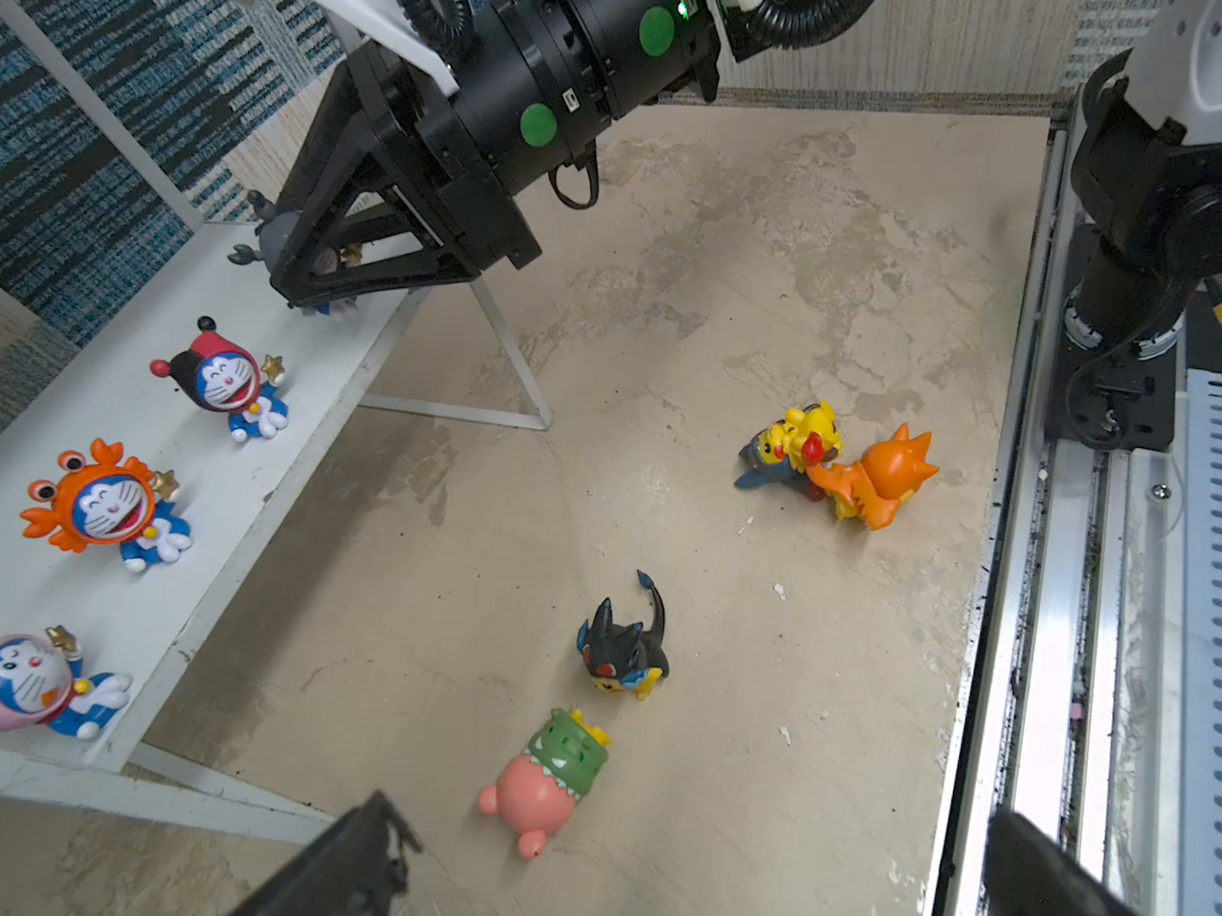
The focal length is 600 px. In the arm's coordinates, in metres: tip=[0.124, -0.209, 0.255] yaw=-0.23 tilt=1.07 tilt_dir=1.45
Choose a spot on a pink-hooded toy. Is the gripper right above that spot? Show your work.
Pink-hooded toy: at (13, 681)
Spot straight below the gripper: (781, 908)
Offset right in the picture ≈ -0.227 m
Offset up in the picture ≈ 0.054 m
Picture right, in the arm's axes = (cos(yaw), sin(yaw)) = (cos(-0.23), sin(-0.23)) = (0.974, -0.228)
Picture up, in the arm's axes = (-sin(yaw), cos(yaw)) = (0.228, 0.974)
Move = offset right · picture right + offset up · picture up = -0.227 · (0.974, -0.228) + 0.054 · (0.228, 0.974) = (-0.209, 0.104) m
Target = tip + move = (0.124, -0.209) + (-0.209, 0.104) = (-0.085, -0.105) m
Length of the move = √((-0.209)² + 0.104²) = 0.233 m
Lined up (within 0.02 m)? 0.233 ≥ 0.02, so no
